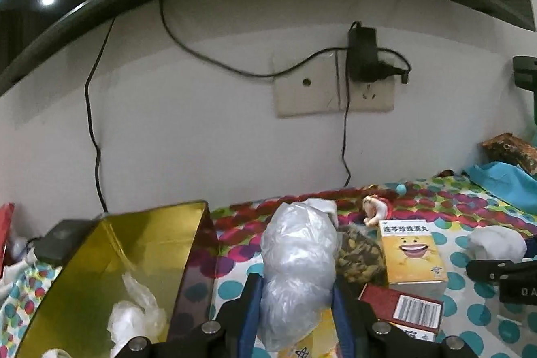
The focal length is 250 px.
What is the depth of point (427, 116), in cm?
33.1
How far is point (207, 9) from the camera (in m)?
0.22
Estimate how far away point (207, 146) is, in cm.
31.4
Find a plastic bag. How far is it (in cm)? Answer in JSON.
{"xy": [300, 247], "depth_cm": 10.5}
